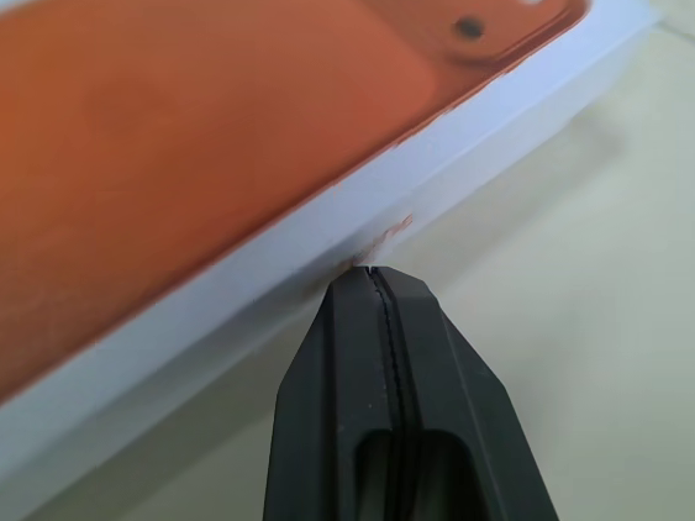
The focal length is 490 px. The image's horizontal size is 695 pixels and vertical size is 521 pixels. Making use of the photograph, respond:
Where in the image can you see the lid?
[187, 116]

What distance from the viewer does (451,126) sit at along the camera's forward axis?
91 millimetres

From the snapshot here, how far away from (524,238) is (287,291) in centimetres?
8.4

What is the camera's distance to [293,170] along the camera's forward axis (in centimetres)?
8.7

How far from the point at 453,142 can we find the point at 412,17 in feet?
0.105

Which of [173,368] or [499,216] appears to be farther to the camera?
[499,216]

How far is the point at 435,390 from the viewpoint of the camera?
2.44 inches

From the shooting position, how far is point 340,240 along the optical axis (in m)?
0.083

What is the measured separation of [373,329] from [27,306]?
0.182 ft

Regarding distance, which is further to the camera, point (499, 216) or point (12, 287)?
point (499, 216)

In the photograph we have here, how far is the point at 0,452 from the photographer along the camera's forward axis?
68 millimetres

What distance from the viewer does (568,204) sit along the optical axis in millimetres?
150

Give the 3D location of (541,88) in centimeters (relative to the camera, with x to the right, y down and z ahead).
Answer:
(3.8, -3.4, 9.7)

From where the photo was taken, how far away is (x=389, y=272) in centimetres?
8.9

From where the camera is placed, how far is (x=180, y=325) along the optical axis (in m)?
0.075

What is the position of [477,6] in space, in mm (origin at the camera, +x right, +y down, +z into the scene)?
(28, -55, 104)

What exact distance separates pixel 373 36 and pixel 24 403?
91 mm
